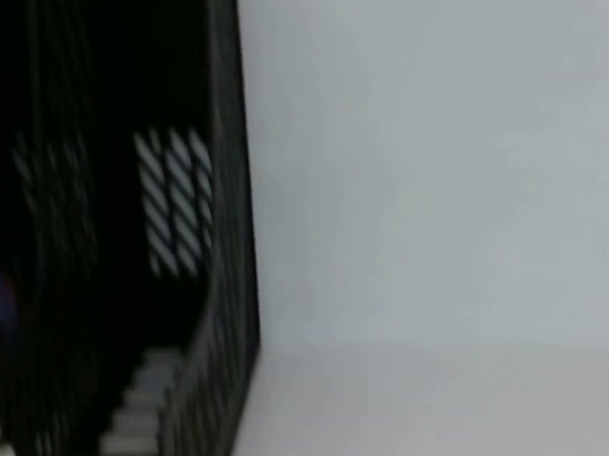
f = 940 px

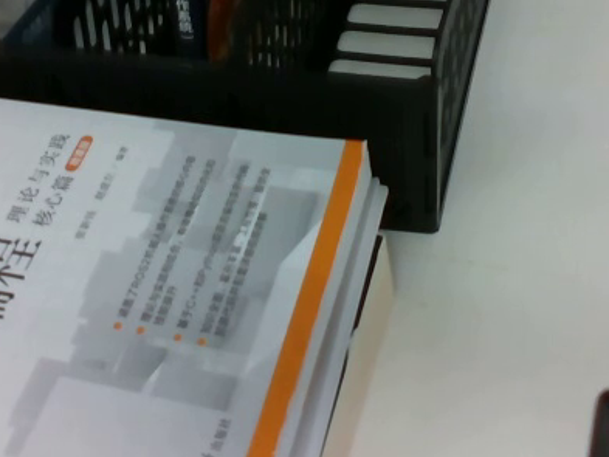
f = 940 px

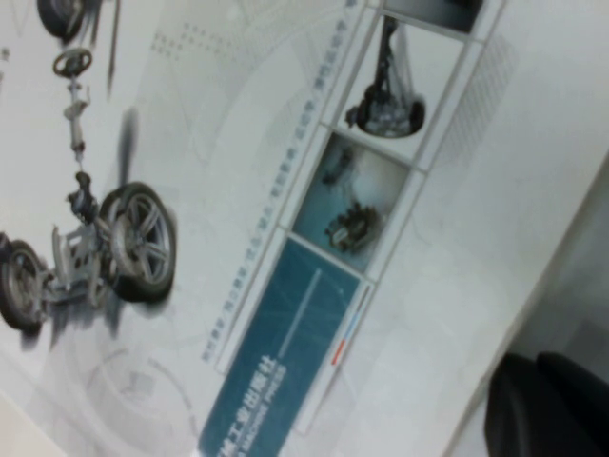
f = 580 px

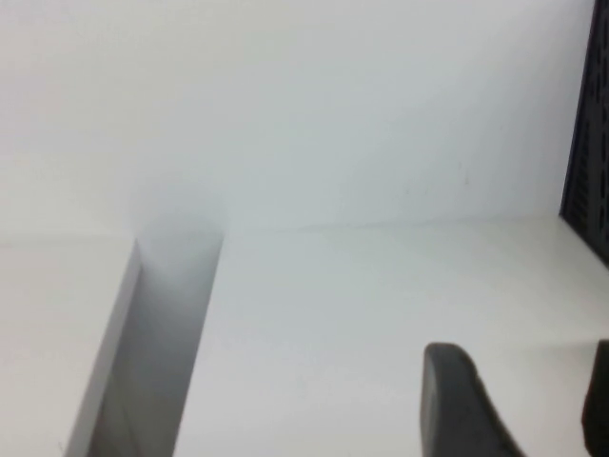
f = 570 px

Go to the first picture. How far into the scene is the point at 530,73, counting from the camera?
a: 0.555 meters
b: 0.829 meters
a
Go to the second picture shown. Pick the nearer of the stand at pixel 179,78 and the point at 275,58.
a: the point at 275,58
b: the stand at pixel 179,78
b
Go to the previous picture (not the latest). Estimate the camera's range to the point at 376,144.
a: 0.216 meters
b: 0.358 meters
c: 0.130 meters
c
